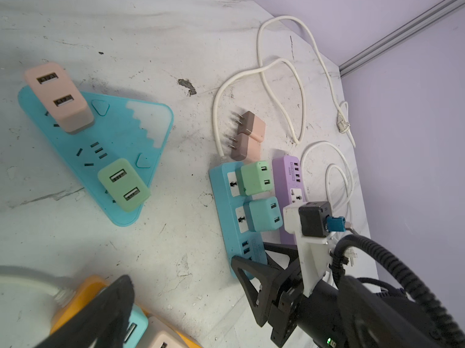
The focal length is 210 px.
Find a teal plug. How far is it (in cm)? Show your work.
Location: (261, 209)
Edge pixels: (259, 199), (267, 230)
Apparent size = √((267 − 259)² + (230 − 199)²) = 32 px
Real size ≈ 4.1 cm
Depth = focal length × real size / apparent size = 210 × 4.1 / 32 = 26.9 cm
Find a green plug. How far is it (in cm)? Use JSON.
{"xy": [127, 188], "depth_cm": 17.5}
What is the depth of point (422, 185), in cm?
59.7
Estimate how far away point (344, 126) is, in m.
0.625
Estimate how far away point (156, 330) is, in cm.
17.4
